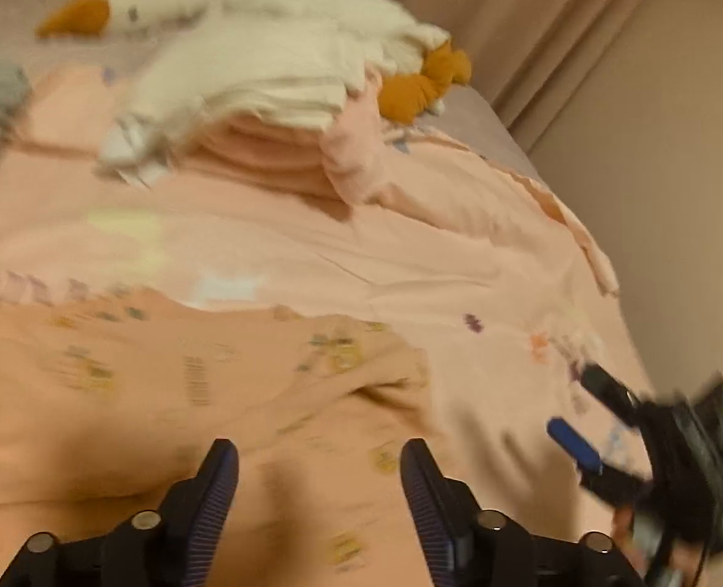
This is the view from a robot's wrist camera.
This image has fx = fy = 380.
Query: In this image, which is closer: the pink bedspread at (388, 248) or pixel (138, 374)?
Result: Pixel (138, 374) is closest.
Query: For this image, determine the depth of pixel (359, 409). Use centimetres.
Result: About 27.6 centimetres.
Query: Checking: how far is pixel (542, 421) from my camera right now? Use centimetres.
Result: Its depth is about 36.5 centimetres.
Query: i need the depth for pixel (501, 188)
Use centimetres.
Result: Its depth is about 60.4 centimetres.
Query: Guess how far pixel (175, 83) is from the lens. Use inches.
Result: I'd estimate 12.8 inches.
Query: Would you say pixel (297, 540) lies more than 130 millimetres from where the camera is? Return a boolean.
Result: True
